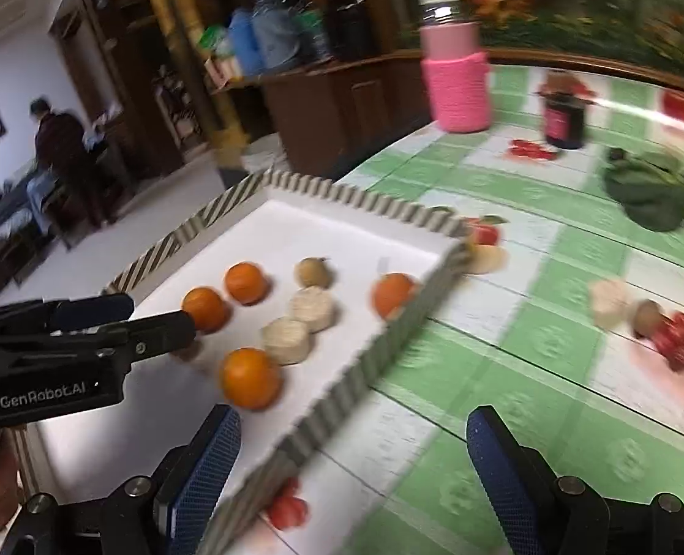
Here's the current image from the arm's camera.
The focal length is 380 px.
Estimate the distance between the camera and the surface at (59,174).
That's 257.2cm.

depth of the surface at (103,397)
Somewhere near 10.8cm.

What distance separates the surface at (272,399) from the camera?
That's 21.1cm.

